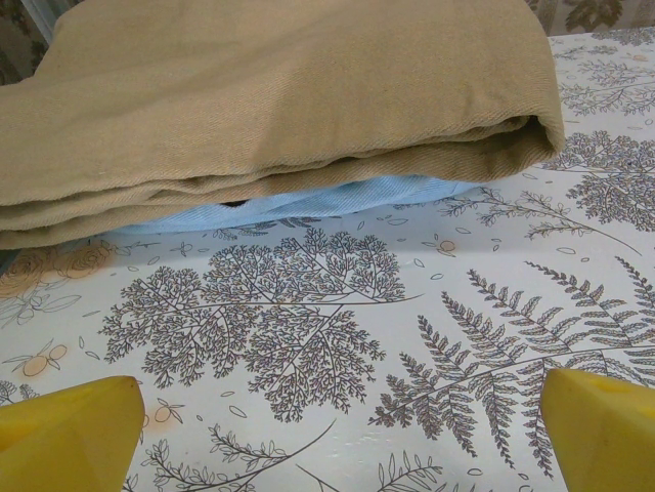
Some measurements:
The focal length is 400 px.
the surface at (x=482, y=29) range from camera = 171 millimetres
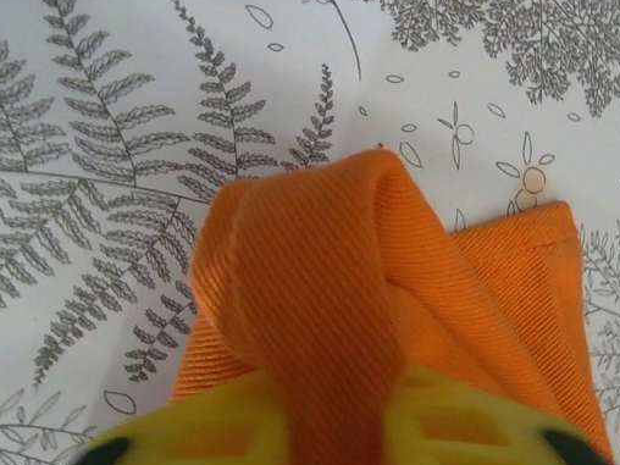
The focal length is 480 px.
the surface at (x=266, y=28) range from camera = 131 millimetres
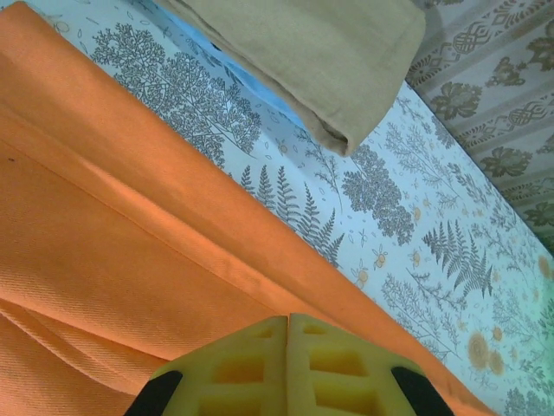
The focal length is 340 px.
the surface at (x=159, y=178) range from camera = 256 millimetres
